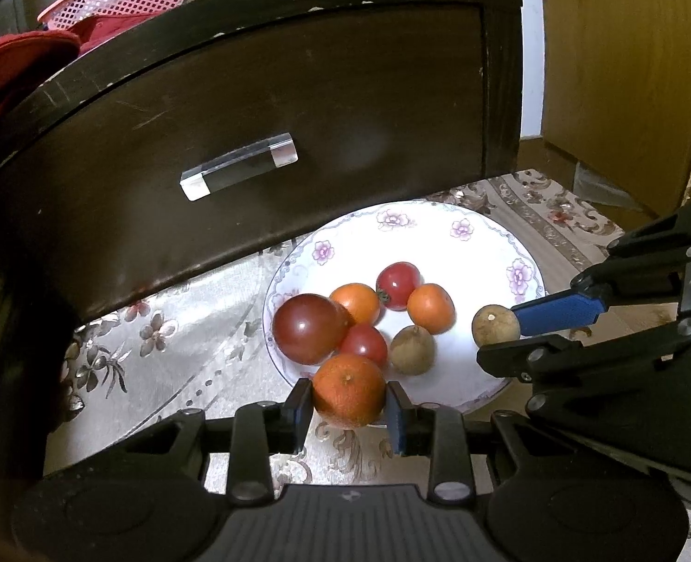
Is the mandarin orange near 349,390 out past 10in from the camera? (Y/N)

N

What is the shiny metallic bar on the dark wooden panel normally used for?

It looks like a handle, which is normally used for pulling something open.

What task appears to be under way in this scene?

Two grippers seem to be moving small fruits onto or off a plate.

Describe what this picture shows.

Black gripper jaws hold an orange fruit near a flower-patterned white plate of small round produce on a floral cloth, while another black gripper at the right holds a small brownish round item.

